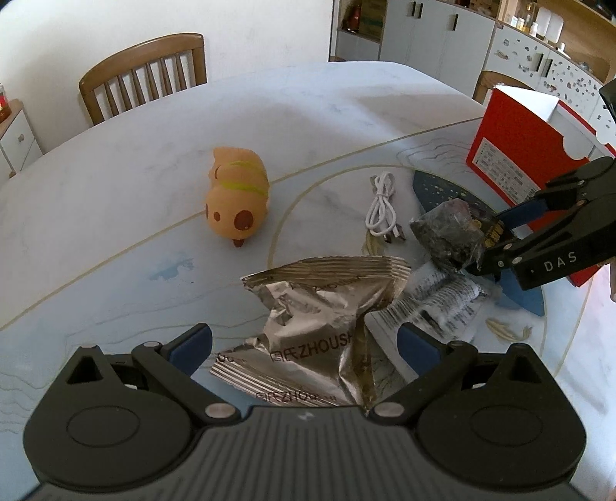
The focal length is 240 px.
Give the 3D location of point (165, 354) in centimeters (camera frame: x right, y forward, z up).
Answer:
(-5.5, 8.0, -3.6)

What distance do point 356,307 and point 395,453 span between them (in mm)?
87

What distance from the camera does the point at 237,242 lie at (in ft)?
0.579

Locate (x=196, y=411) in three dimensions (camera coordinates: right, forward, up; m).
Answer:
(-0.028, 0.051, -0.039)

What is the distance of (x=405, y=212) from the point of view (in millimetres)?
195

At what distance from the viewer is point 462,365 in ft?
0.214

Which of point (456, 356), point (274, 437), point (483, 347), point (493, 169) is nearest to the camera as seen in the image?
point (274, 437)

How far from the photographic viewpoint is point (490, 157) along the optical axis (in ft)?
0.612

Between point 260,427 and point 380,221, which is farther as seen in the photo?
point 380,221

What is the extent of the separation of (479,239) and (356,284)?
10.6cm

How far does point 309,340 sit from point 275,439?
0.075 m

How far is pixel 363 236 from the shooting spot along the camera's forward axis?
0.186 m

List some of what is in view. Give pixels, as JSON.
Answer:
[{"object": "foil bag", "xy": [323, 320]}]

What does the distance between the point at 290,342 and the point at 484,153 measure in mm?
275

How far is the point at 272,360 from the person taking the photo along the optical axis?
121 mm

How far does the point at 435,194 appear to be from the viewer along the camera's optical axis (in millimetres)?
201

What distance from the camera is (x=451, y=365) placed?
0.067 m

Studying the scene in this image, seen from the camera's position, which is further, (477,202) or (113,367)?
(477,202)
